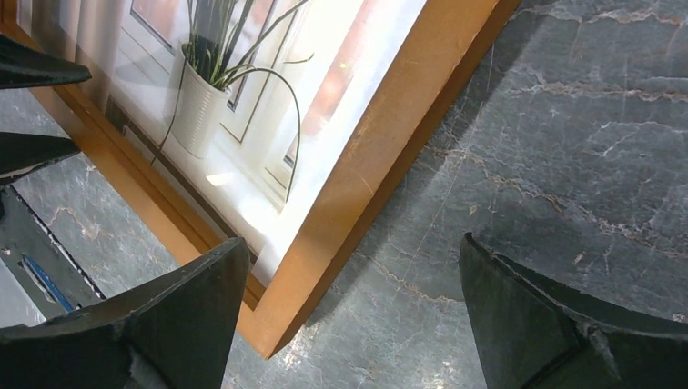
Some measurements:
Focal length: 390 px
Is pixel 189,175 nearer to the camera than pixel 380,221, or the other way round? Tell me briefly.
Closer: pixel 380,221
Depth-wise, how much farther is pixel 209,118 than pixel 490,341? Tell me briefly.
It's 10.4 centimetres deeper.
is the camera less than 4.7 centimetres away from pixel 669,45
(yes/no)
No
How much larger is the depth of pixel 513,190 than that of pixel 674,34? Tell me briefly.
Something like 3.3 centimetres.
Judging from the image, how far is pixel 189,175 from pixel 669,45? Tell me briefly.
Best guess: 22.7 centimetres.
How far are pixel 513,190 and pixel 209,118 from each other? Tell me briefly.
15.9 centimetres or so.
Please determine how far apart pixel 380,221 and pixel 674,34 are. Tell me briefly.
11.6 centimetres or so.
